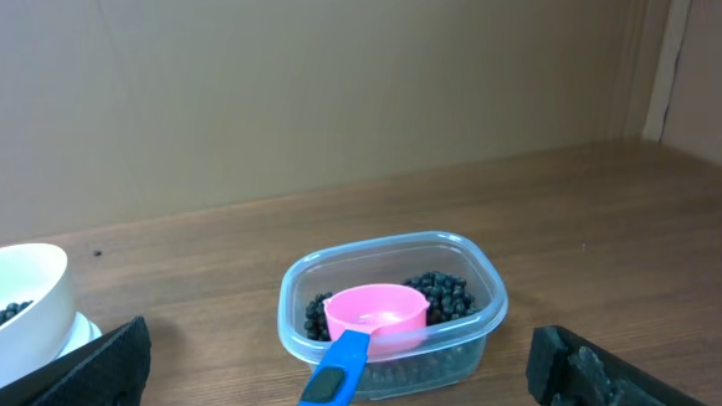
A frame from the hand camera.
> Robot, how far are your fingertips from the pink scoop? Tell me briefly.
8.5 in from the fingertips.
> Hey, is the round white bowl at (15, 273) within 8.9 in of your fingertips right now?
nope
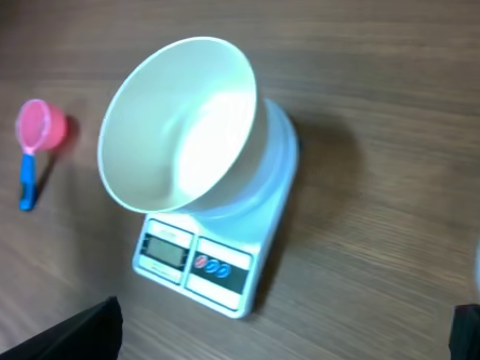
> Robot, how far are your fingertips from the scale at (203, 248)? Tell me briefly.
10.7 in from the fingertips.
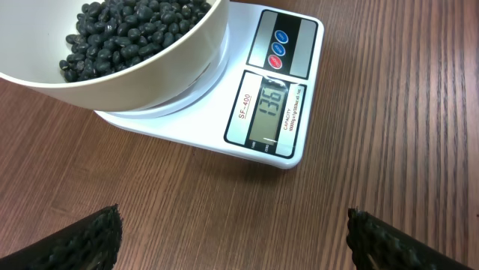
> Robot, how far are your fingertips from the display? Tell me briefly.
4.6 in from the fingertips.
